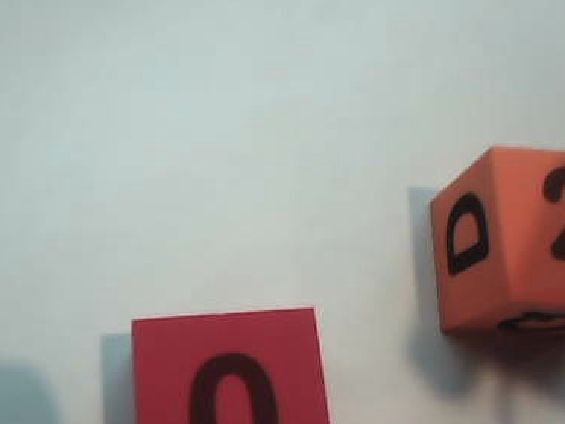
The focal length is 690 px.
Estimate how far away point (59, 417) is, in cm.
21.9
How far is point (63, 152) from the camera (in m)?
0.25
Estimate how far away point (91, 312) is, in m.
0.23
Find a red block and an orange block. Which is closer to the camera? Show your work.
Red block: at (228, 383), depth ≈ 18.1 cm
Orange block: at (546, 243), depth ≈ 20.9 cm
Comparison: 18.1 < 20.9
Answer: red block
